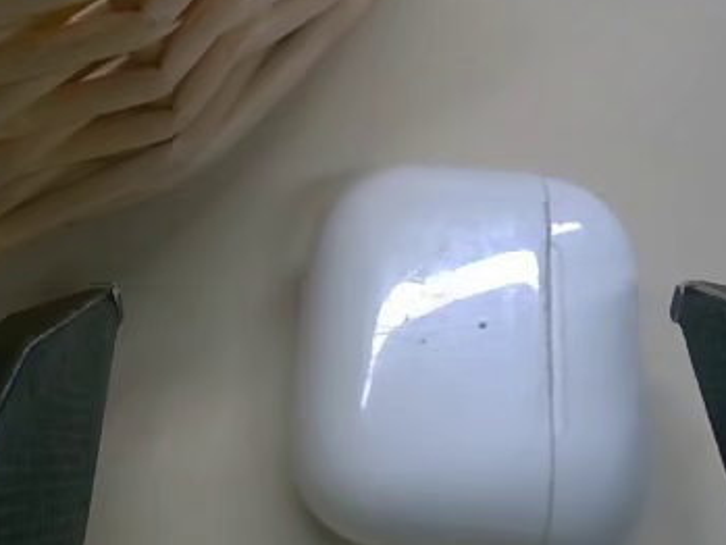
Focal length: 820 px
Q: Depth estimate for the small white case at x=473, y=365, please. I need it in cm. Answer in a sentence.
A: In this image, the depth of the small white case at x=473, y=365 is roughly 10.1 cm.
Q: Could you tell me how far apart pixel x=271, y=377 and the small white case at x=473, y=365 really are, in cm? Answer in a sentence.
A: The estimated distance from the small white case at x=473, y=365 to pixel x=271, y=377 is 3.1 cm.
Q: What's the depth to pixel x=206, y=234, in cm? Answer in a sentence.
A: The depth of pixel x=206, y=234 is 12.7 cm.
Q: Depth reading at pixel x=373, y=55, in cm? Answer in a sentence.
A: The depth of pixel x=373, y=55 is 14.3 cm.
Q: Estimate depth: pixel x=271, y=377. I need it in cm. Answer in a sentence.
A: From the lens, pixel x=271, y=377 is about 11.7 cm away.
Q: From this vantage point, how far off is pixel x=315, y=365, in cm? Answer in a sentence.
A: Pixel x=315, y=365 has a depth from the camera of 10.5 cm.
